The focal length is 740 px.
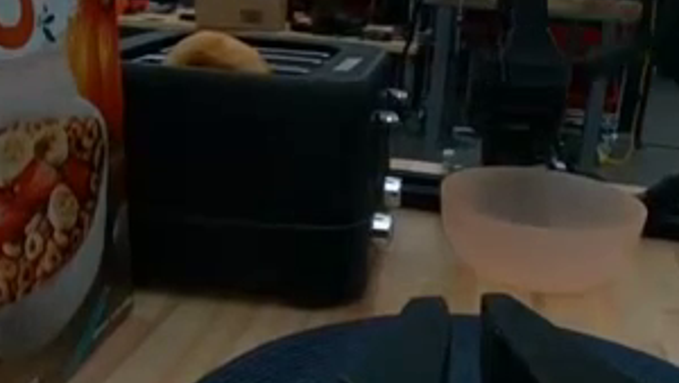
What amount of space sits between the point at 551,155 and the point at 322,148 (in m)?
0.31

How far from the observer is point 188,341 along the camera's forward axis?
1.634ft

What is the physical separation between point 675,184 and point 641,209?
140mm

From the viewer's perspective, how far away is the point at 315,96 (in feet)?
1.66

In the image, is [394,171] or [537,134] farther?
[394,171]

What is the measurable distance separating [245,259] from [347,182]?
0.10m

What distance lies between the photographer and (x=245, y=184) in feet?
1.74

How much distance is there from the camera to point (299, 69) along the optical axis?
24.11 inches

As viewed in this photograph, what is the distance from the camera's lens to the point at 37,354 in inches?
16.12

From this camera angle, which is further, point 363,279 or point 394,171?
point 394,171

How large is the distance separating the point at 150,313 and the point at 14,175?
0.595ft

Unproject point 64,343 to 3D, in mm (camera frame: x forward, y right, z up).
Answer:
(434, -157, -87)

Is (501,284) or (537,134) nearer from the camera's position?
(501,284)

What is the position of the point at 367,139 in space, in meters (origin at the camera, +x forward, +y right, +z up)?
(0.526, 0.021, 0.037)

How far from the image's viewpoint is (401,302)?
56.1cm

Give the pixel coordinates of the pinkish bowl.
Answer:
(542, 227)

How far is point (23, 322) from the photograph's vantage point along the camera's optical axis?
39.5cm

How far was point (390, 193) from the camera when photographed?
70.0cm
